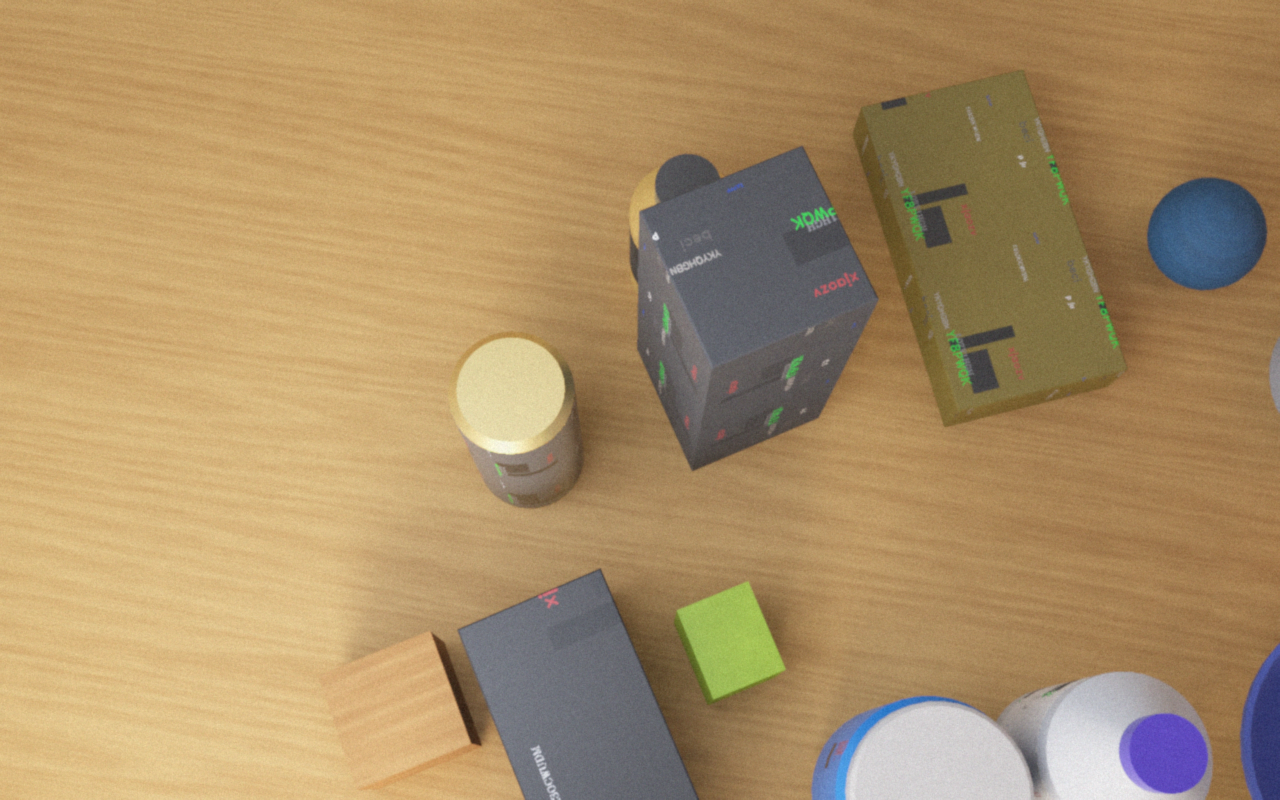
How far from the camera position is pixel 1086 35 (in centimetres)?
80.6

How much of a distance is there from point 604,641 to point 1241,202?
378 mm

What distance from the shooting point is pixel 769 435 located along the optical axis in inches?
29.06

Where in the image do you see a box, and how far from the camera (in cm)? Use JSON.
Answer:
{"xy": [747, 305], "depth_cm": 56.6}

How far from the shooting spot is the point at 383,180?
2.567 feet

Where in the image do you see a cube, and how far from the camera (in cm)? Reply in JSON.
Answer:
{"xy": [399, 711], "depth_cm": 66.0}

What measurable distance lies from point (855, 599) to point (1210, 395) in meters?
0.213

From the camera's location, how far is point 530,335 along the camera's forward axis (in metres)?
0.624

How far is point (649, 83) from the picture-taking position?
31.40 inches

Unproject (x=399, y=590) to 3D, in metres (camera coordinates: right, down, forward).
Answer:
(-0.118, 0.094, 0.728)

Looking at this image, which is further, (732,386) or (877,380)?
(877,380)

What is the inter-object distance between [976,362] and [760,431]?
112mm

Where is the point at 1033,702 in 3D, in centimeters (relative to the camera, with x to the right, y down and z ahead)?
(17.7, 13.6, 66.4)

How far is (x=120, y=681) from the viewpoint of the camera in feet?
2.348

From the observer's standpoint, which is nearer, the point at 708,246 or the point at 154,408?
the point at 708,246

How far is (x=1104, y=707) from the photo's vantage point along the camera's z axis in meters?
0.597

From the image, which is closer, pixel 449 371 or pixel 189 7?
pixel 449 371

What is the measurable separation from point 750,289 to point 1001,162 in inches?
9.60

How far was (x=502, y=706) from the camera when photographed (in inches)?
25.11
